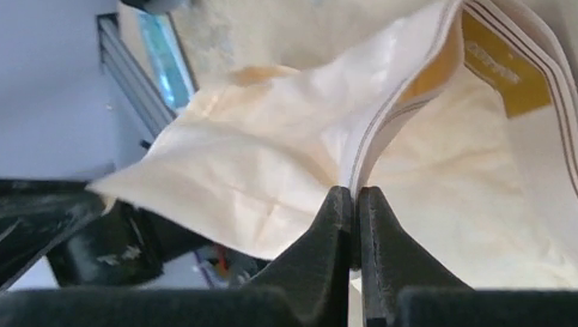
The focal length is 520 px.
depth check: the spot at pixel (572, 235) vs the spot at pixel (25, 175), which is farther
The spot at pixel (25, 175)
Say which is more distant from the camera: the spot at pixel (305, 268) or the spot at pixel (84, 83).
The spot at pixel (84, 83)
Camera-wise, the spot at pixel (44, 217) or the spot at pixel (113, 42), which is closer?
The spot at pixel (44, 217)
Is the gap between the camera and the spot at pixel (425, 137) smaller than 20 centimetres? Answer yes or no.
No
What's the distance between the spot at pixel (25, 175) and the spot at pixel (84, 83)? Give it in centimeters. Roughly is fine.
17 centimetres
